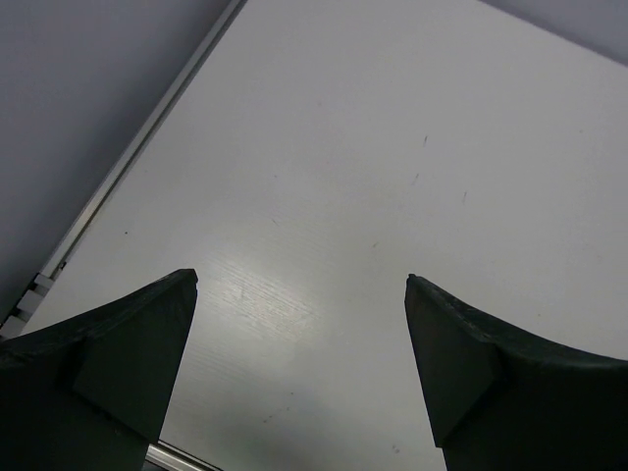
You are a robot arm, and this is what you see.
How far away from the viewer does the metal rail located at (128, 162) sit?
roughly 0.448 m
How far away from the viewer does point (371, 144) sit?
roughly 0.477 m
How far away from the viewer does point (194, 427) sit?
roughly 0.371 m
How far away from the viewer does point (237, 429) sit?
roughly 0.375 m
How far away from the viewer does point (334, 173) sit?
roughly 0.461 m
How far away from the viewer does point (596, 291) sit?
roughly 0.453 m
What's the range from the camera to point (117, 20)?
roughly 0.408 m
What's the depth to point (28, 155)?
roughly 0.377 m
